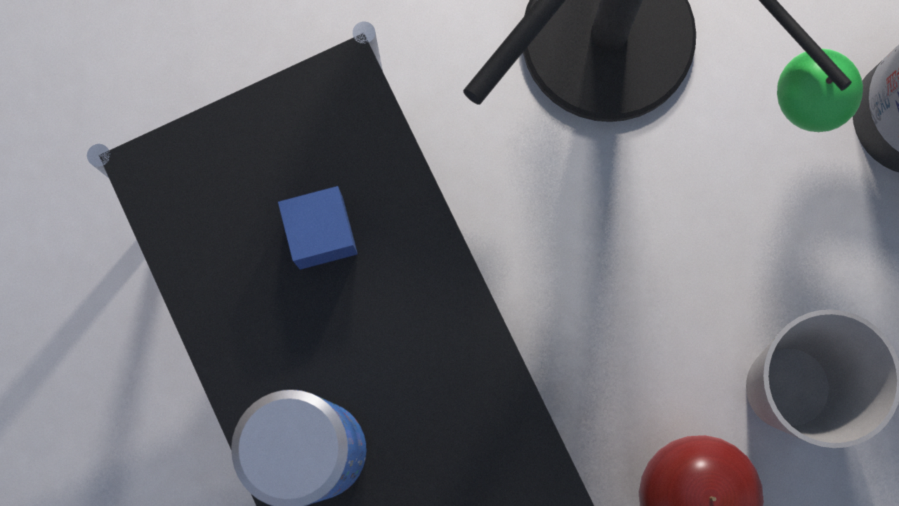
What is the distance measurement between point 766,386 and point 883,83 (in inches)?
8.90

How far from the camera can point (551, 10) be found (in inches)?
25.34

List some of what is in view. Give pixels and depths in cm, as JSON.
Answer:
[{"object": "cup", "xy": [826, 379], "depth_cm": 93.6}, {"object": "ball", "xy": [817, 95], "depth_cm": 67.8}]

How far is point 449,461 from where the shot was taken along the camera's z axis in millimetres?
743

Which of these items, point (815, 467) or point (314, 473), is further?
point (815, 467)

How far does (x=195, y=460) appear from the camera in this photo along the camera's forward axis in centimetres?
93.4

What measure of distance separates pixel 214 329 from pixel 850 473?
0.456 metres

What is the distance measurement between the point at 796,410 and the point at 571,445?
0.515ft

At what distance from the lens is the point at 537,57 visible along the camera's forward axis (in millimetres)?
961

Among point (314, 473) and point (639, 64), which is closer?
point (314, 473)

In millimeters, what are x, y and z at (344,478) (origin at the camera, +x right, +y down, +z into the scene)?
(-50, 107, 641)

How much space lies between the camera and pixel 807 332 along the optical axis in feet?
2.911

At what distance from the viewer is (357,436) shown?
0.688m

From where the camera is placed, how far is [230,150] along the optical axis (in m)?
0.770

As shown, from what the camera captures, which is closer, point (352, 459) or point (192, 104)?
point (352, 459)

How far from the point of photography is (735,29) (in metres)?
0.978

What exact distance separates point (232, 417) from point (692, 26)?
1.455 feet

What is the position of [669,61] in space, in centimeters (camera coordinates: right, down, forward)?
(15.6, -13.6, 96.0)
